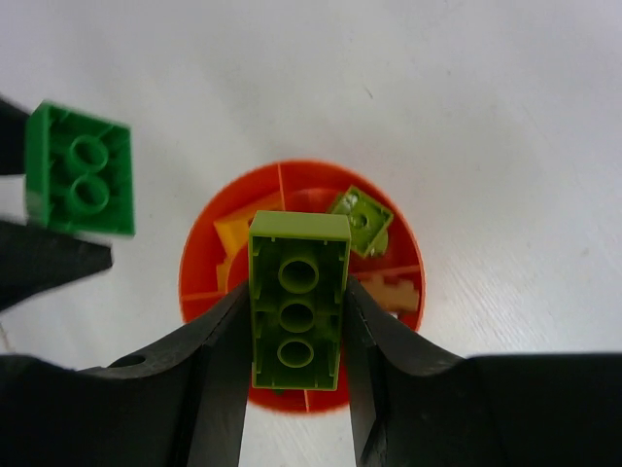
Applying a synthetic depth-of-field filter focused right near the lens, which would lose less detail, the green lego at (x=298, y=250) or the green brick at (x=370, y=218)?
the green lego
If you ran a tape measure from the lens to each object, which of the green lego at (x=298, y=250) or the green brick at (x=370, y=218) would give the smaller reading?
the green lego
